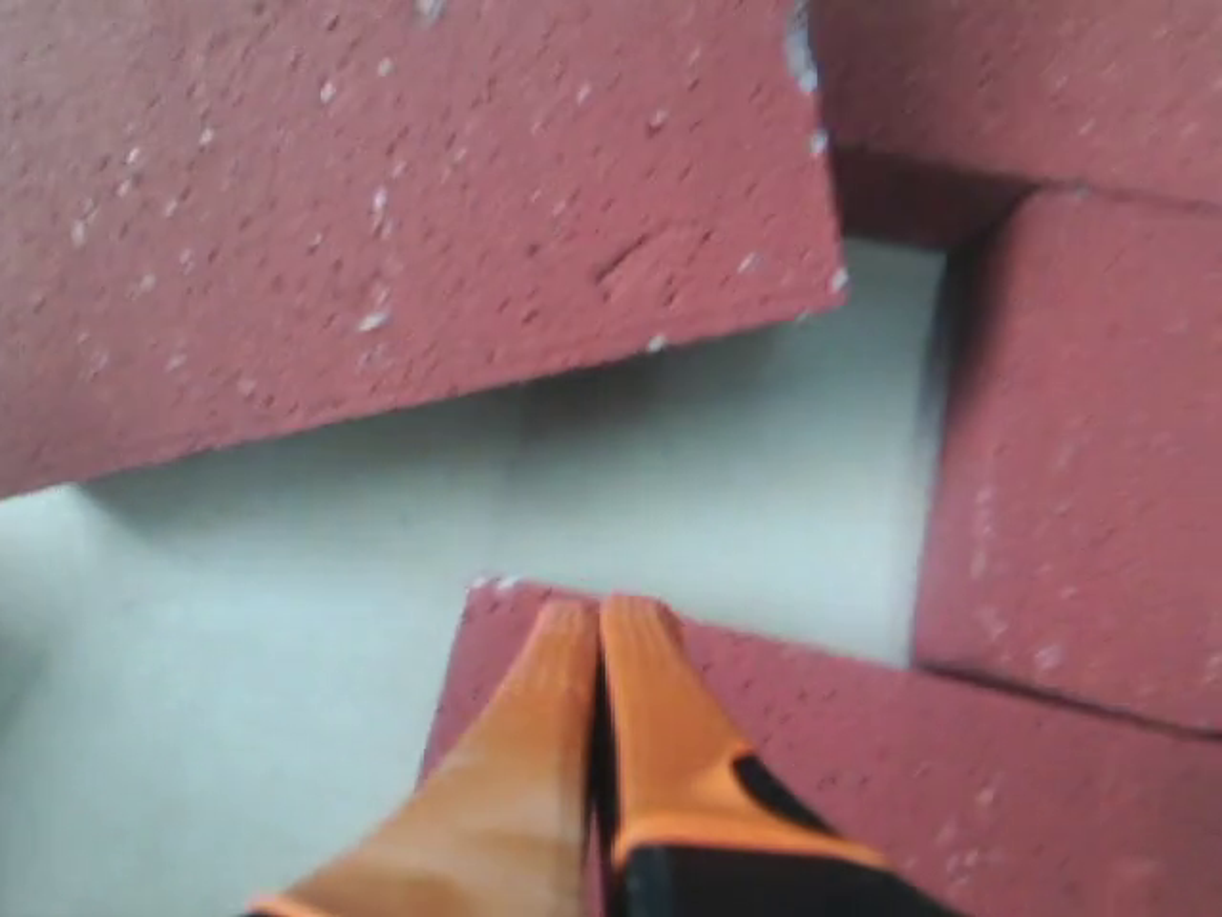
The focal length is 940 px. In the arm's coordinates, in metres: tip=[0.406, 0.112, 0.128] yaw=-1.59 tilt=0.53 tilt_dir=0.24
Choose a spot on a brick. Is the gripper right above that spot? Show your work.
Brick: pixel (1020, 807)
Spot straight below the gripper: (674, 612)
Offset right in the picture ≈ 0.078 m
Offset up in the picture ≈ -0.037 m
Picture right, in the arm's axes = (cos(yaw), sin(yaw)) = (cos(-1.59), sin(-1.59)) = (-0.019, -1.000)
Picture up, in the arm's axes = (-sin(yaw), cos(yaw)) = (1.000, -0.019)
Move = offset right * picture right + offset up * picture up = 0.078 * (-0.019, -1.000) + (-0.037) * (1.000, -0.019) = (-0.038, -0.077) m
New position = tip + move = (0.406, 0.112) + (-0.038, -0.077) = (0.368, 0.035) m
Length of the move = sqrt((-0.038)^2 + (-0.077)^2) = 0.086 m
Lined up (within 0.02 m)? 0.086 >= 0.02, so no
